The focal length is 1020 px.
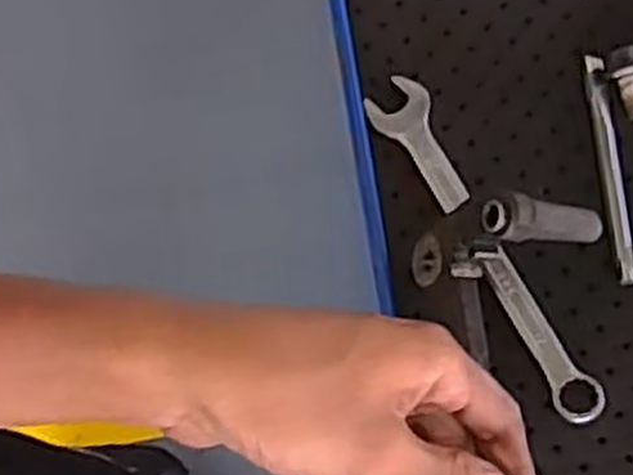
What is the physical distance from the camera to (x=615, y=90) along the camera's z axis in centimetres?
54.5

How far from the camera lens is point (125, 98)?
2.463 m

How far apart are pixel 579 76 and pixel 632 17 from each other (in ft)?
0.149

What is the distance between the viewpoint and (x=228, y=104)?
91.68 inches

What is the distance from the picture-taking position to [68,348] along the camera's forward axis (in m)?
0.344

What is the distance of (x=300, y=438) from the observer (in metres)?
0.349

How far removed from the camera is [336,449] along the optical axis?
0.350m

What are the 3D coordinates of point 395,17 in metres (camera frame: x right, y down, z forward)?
(0.045, -0.121, 0.575)

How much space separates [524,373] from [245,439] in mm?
194

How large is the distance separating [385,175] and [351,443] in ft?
0.722

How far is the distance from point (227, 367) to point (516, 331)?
201 millimetres

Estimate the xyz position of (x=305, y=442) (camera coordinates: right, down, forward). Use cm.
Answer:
(-0.4, 7.0, 34.9)

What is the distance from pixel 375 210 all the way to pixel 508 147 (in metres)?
0.080

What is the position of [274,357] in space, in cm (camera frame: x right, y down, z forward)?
(-1.4, 4.1, 34.9)

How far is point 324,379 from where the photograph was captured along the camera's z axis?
34.9 cm

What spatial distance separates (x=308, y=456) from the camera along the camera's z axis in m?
0.351

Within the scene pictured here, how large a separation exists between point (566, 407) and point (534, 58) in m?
0.199

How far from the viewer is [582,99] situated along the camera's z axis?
55.1 cm
